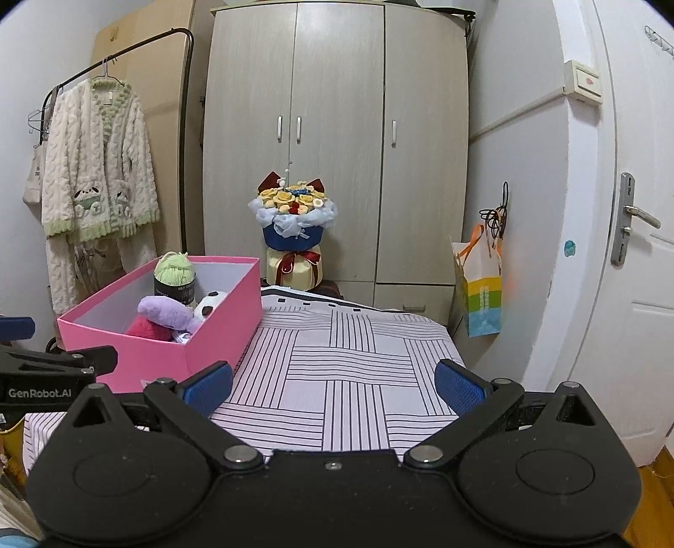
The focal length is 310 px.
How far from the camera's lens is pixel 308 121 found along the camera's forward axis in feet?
3.417

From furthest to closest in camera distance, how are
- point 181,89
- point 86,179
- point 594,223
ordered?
point 181,89 > point 86,179 > point 594,223

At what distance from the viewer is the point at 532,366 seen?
642 mm

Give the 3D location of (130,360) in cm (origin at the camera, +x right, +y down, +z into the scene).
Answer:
(-20.8, 7.0, 26.9)

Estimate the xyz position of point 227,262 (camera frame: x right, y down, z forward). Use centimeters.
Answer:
(-18.3, -5.2, 52.3)

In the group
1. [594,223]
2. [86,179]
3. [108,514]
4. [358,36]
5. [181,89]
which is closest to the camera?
[108,514]

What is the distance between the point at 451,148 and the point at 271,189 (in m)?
0.712

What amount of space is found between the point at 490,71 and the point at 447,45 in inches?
9.27

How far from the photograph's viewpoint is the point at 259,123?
104.1cm

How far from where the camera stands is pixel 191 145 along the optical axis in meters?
1.205

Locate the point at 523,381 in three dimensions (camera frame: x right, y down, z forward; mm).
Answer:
(481, 223, 661)

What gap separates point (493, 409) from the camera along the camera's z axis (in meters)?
0.069

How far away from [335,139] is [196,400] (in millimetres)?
1146

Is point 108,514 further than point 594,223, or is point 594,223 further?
point 594,223

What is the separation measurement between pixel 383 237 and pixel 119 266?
1.273 meters

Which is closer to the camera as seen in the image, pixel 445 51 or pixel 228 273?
pixel 228 273

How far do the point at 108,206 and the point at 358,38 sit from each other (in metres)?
1.154

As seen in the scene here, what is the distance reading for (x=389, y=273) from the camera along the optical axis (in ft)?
4.089

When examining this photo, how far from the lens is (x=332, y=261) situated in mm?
1231

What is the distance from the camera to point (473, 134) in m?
1.085

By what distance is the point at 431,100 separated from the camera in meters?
1.004

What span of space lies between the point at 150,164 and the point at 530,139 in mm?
1381
